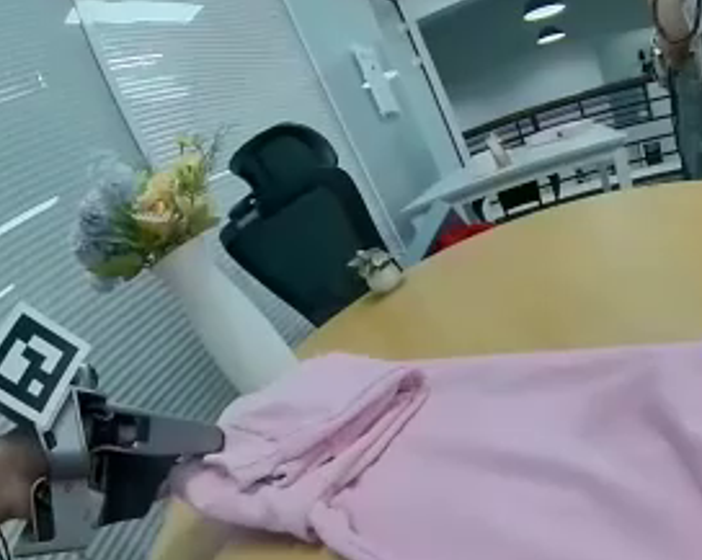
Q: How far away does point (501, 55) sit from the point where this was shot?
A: 374.5 centimetres from the camera.
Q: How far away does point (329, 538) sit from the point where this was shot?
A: 22.3 centimetres from the camera.
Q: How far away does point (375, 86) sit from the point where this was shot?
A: 249.9 centimetres from the camera.
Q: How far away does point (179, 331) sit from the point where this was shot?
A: 105.7 centimetres from the camera.
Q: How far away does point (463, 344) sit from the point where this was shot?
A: 39.2 centimetres from the camera.
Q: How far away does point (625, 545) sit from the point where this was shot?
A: 10.6 centimetres from the camera.
